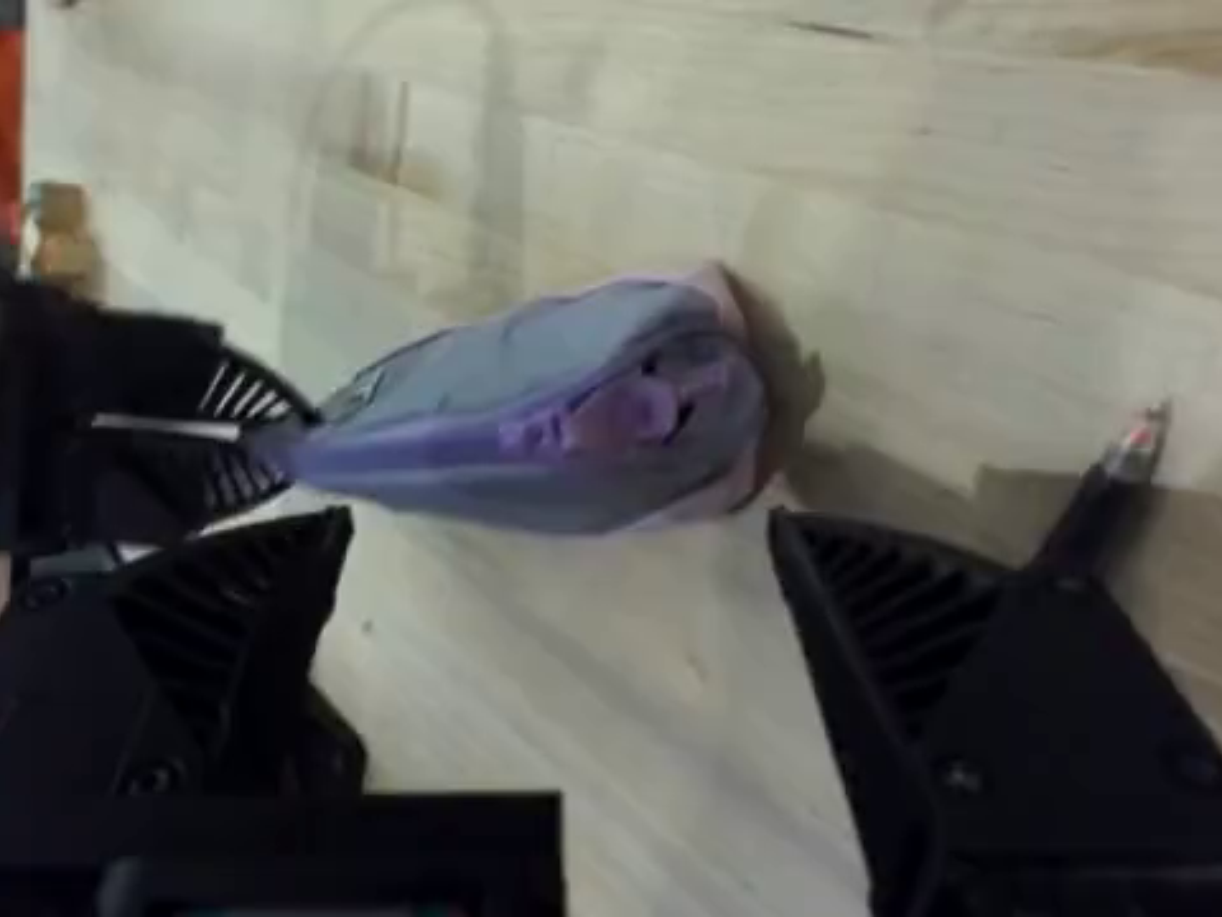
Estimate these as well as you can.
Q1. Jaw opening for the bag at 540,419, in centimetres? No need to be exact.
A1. 8 centimetres.

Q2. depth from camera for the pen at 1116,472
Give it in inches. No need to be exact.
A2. 9 inches.

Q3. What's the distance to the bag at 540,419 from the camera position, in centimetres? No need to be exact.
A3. 25 centimetres.

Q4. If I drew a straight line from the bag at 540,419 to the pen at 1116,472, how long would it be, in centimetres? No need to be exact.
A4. 14 centimetres.

